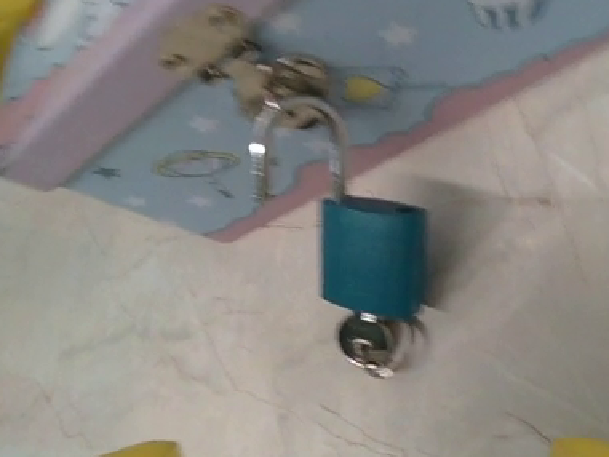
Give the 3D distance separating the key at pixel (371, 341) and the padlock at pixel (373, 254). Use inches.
about 0.9in
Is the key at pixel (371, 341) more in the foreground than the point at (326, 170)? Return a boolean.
true
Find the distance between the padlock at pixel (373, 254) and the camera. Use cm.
about 13.1cm
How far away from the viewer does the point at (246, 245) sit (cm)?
about 20.6cm
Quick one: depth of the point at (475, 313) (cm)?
about 13.3cm
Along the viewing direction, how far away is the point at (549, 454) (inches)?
about 4.4in
